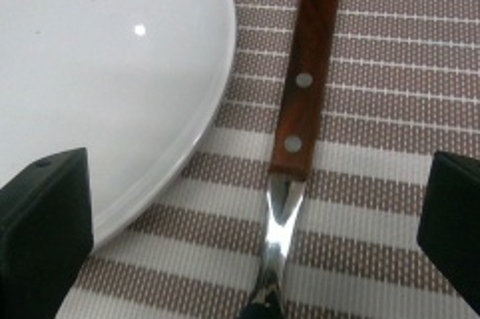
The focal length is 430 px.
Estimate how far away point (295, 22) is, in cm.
17.3
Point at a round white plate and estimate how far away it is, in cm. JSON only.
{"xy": [28, 40], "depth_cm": 19.8}
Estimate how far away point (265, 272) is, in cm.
13.6
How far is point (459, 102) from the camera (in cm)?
15.5
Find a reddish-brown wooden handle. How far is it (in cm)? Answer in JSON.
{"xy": [299, 120], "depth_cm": 15.2}
